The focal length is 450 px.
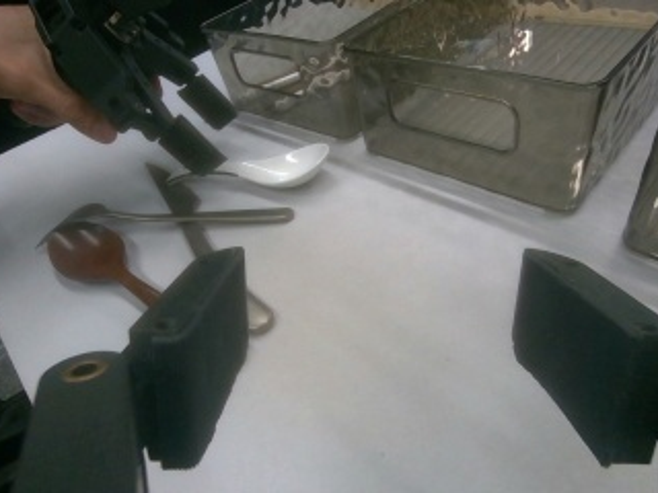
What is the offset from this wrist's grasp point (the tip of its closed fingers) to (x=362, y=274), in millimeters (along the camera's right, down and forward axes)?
(7, 6, 132)

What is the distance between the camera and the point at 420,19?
32.7 centimetres

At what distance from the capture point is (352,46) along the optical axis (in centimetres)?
28.4

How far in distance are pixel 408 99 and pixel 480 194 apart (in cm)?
7.1

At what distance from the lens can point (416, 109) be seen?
265mm

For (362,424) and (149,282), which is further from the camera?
(149,282)

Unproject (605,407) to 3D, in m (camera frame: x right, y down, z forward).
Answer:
(0.045, 0.026, 0.071)

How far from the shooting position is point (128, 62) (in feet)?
0.87

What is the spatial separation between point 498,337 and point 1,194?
429 millimetres

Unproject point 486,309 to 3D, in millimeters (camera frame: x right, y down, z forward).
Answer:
(76, 30, 212)

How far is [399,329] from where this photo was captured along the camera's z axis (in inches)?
8.45

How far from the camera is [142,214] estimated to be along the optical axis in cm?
31.6

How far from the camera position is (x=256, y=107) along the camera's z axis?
39.8cm

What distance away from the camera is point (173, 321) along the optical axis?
0.07 metres

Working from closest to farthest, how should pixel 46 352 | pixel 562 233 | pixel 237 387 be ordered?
pixel 237 387, pixel 562 233, pixel 46 352

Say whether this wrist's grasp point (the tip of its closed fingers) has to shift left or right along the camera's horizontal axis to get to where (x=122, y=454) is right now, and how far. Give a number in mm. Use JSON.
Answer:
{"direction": "left", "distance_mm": 35}

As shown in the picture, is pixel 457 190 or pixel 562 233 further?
pixel 457 190

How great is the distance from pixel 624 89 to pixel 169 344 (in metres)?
0.24

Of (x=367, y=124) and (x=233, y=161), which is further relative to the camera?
(x=233, y=161)

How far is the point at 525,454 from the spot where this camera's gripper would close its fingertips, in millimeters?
107

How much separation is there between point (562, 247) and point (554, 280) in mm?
163

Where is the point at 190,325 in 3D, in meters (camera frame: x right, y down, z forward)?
(-0.021, 0.012, 0.069)

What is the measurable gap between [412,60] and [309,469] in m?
0.21

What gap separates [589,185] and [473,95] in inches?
3.16

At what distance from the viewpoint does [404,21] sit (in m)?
0.32

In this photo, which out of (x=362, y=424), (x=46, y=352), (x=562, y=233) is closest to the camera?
(x=362, y=424)

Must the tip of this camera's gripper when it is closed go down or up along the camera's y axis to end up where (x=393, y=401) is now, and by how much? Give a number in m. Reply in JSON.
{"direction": "down", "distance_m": 0.058}
